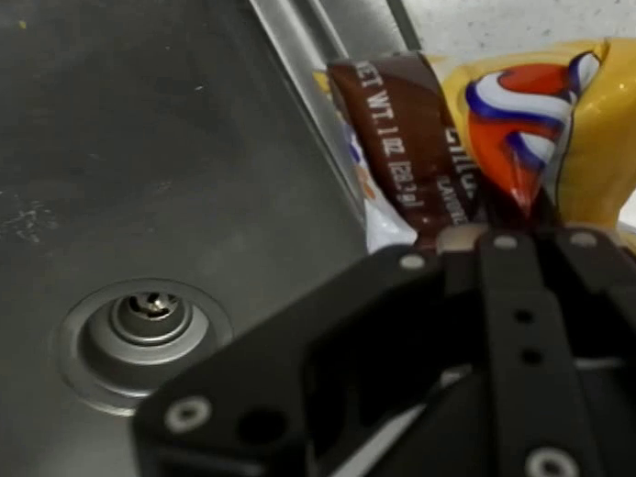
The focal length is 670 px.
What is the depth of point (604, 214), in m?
0.151
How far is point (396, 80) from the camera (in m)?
0.156
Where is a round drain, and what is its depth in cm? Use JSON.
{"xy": [147, 327], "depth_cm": 48.3}
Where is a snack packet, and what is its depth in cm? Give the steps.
Position in the image: (551, 120)
Edges: (522, 53), (534, 210)
Apparent span = √((534 − 522)² + (210 − 53)²) = 157 px
Real span ≈ 3.7 cm
Distance from the camera = focal length × real span ÷ apparent span = 670 × 3.7 ÷ 157 = 15.8 cm
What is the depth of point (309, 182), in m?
0.420
